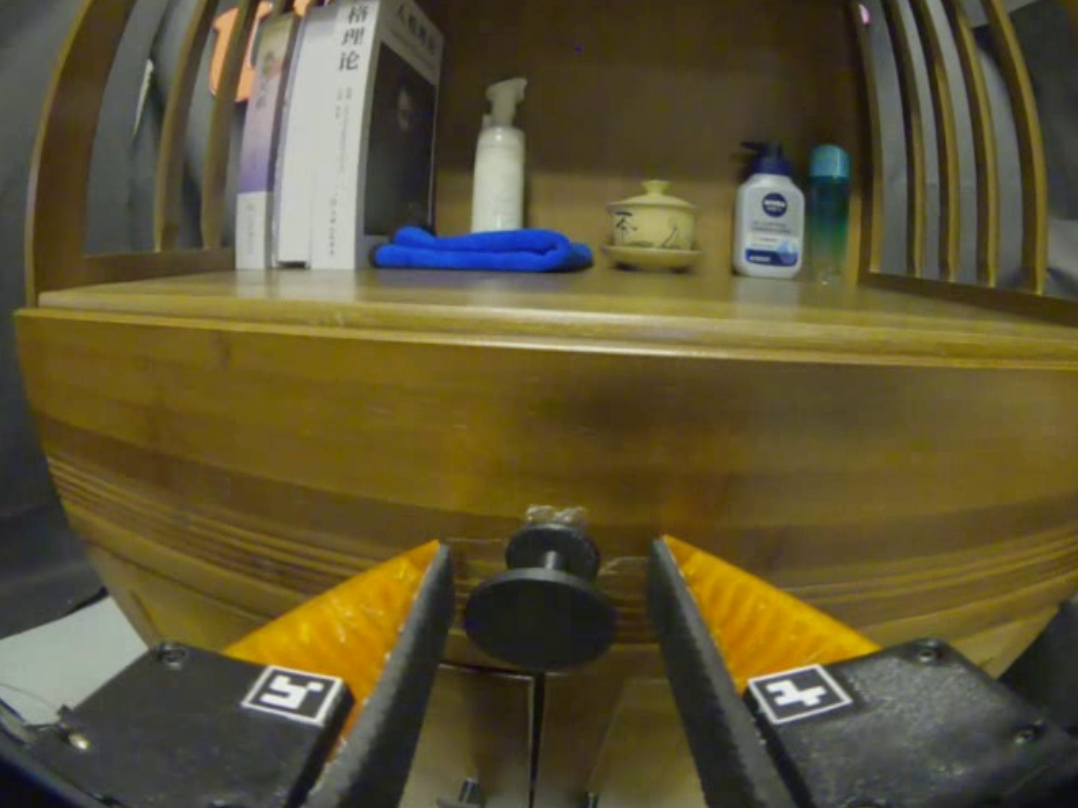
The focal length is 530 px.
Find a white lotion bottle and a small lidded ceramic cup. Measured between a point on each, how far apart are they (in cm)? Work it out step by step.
White lotion bottle: at (771, 218), depth ≈ 42.0 cm
Small lidded ceramic cup: at (653, 221), depth ≈ 39.2 cm
Difference across the image ≈ 11.3 cm
Depth difference = 42.0 - 39.2 = 2.8 cm
Total distance = √(difference across the image² + depth difference²) = √(11.3² + 2.8²) = 11.6 cm
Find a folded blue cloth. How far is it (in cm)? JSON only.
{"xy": [481, 252], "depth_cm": 34.4}
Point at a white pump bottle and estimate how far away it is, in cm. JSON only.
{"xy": [501, 164], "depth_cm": 43.1}
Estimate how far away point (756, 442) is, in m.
0.126
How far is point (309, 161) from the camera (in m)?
0.323
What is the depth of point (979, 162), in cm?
24.0
